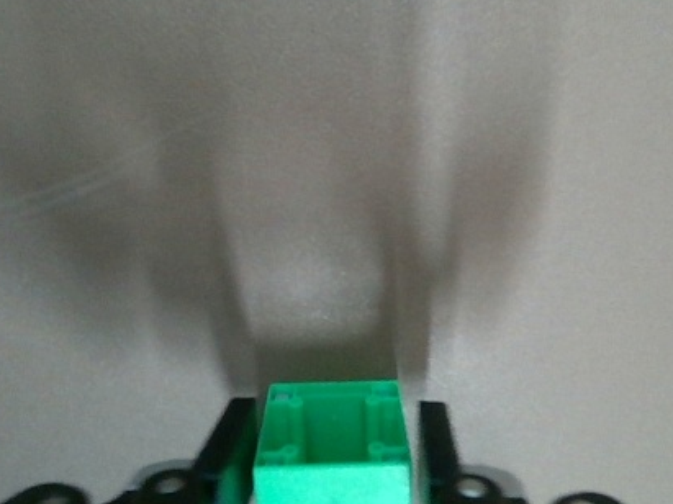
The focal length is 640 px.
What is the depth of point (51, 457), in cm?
17.4
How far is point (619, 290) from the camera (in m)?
0.170
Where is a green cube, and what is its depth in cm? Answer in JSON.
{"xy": [331, 503], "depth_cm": 12.7}
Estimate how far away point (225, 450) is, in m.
0.134
